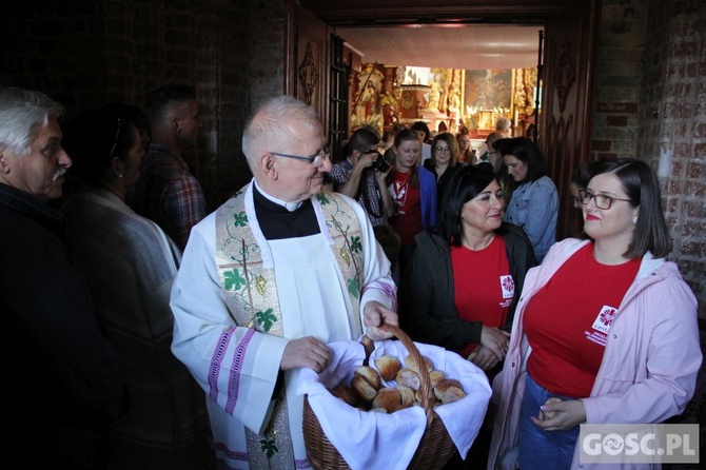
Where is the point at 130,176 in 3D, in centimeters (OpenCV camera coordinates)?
(-90, -23, 248)

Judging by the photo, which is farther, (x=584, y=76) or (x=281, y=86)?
(x=281, y=86)

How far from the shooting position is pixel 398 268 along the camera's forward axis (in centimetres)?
492

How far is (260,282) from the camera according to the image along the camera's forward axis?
1996 millimetres

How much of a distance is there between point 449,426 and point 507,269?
4.20ft

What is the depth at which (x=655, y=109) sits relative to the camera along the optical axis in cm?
507

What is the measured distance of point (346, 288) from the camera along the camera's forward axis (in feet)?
6.89

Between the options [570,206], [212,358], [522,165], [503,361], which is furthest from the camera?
[570,206]

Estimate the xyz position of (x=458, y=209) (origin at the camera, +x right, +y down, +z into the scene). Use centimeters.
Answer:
(47, -11, 273)

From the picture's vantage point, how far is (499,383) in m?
2.37

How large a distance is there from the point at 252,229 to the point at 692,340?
1.41 metres

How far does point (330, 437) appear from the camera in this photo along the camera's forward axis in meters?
1.49

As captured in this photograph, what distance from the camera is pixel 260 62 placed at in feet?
20.6

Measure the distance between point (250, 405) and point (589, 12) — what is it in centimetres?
402

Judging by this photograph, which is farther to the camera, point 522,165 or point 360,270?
point 522,165

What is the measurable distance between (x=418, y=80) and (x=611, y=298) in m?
14.3

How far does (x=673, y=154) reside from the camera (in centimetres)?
479

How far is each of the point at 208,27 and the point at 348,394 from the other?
14.8 feet

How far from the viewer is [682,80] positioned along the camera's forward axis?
15.4ft

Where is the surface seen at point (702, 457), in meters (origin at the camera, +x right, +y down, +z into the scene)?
(1.63, 1.04, 2.88)

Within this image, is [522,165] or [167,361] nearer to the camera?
[167,361]

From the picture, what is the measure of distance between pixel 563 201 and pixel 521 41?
4529mm

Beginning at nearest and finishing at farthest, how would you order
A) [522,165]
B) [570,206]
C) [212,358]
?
1. [212,358]
2. [522,165]
3. [570,206]
